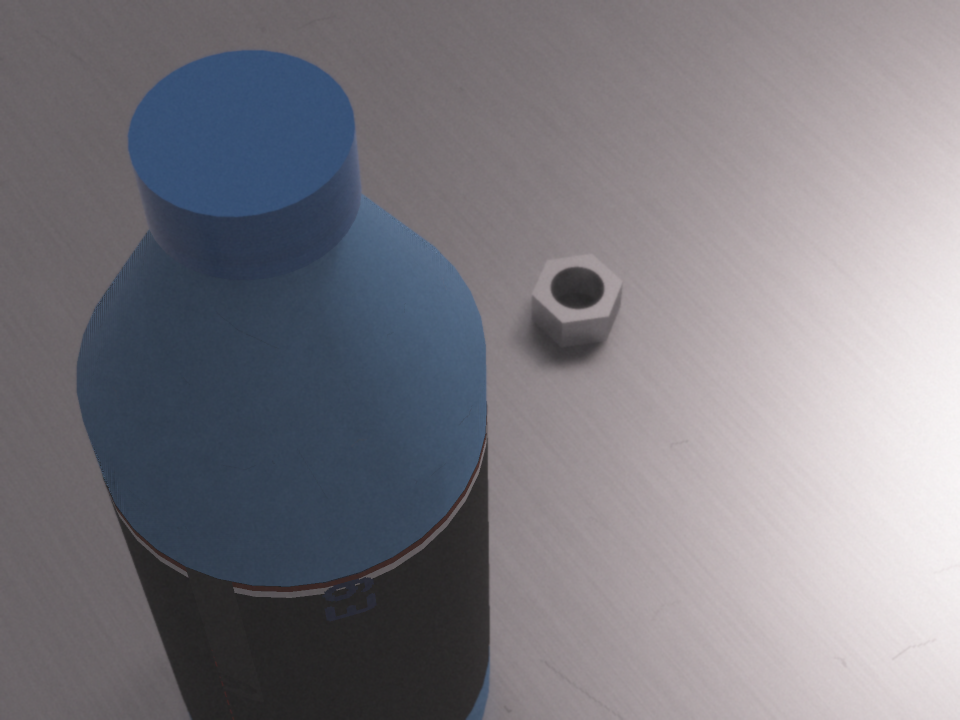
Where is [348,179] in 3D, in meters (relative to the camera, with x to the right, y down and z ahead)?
(-0.017, -0.024, 0.225)

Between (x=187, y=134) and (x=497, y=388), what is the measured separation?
0.613ft

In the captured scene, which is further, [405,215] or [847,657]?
[405,215]

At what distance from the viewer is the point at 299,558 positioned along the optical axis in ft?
0.836

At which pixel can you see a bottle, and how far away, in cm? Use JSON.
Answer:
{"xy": [291, 413], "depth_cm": 24.0}

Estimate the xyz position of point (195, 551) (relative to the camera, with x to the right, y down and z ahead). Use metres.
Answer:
(-0.043, 0.029, 0.257)

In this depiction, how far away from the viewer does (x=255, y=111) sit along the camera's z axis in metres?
0.227

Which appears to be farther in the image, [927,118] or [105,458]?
[927,118]

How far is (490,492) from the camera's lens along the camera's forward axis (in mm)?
386

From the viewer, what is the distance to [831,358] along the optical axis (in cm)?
40.7

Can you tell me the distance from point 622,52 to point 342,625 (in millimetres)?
239

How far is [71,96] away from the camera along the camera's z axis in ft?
1.510

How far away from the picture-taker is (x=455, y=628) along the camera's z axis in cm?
30.2

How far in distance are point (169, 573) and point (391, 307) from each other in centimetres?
6.1

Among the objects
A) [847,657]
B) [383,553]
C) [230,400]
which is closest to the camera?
[230,400]

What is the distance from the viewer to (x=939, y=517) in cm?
38.1

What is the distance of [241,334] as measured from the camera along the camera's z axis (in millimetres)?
235

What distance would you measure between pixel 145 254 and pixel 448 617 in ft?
0.294
